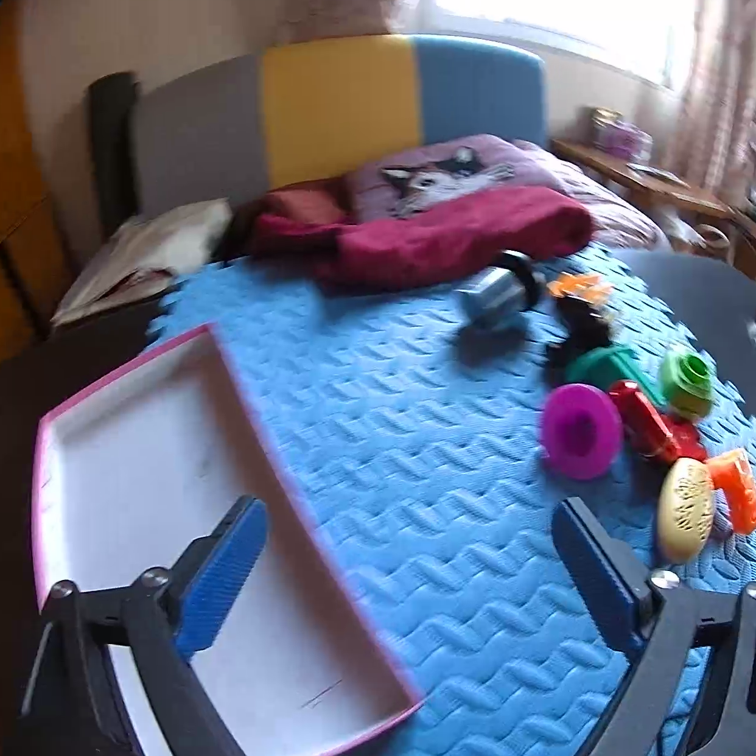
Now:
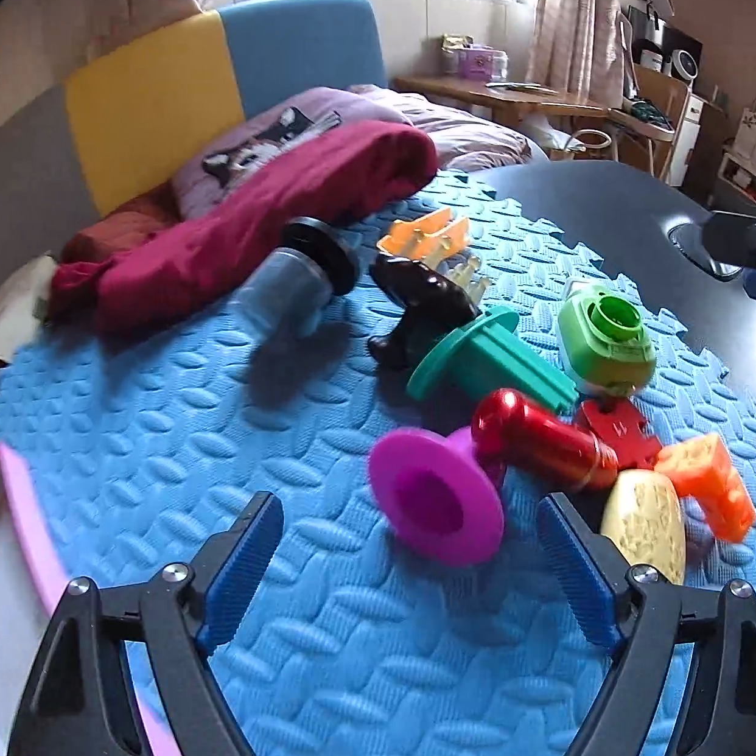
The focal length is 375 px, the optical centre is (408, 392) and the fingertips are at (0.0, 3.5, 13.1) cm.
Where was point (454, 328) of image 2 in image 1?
[599, 347]
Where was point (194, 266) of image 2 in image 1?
[416, 257]
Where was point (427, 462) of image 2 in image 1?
[585, 405]
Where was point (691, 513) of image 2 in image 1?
[719, 507]
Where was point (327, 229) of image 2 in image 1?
[528, 264]
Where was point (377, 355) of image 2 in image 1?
[549, 352]
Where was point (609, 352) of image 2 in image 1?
[686, 387]
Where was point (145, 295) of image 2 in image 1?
[374, 264]
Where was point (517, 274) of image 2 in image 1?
[635, 332]
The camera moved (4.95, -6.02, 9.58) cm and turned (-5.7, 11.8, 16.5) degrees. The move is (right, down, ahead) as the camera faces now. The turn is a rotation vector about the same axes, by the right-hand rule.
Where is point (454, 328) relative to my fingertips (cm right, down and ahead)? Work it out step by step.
In image 1: (599, 347)
Lens distortion: too large to triangulate
Depth: about 16.9 cm
Right of the camera = (x - centre x) * depth / focal length = (454 - 408) * 16.9 / 375 = 2.1 cm
Down from the camera = (y - centre y) * depth / focal length = (328 - 392) * 16.9 / 375 = -2.9 cm
Offset = (right, down, depth) - fingertips = (2.1, -2.9, 16.9) - (0.0, 3.5, 13.1) = (2.1, -6.4, 3.8) cm
Is that point where the fingertips would close? no
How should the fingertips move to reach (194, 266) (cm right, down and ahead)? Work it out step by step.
In image 1: (416, 257)
Lens distortion: too large to triangulate
Depth: about 22.0 cm
Right of the camera: about -14.9 cm
Down from the camera: about -8.8 cm
Offset = (right, down, depth) - fingertips = (-14.9, -8.8, 22.0) - (0.0, 3.5, 13.1) = (-14.9, -12.3, 8.9) cm
Is that point where the fingertips would close? no
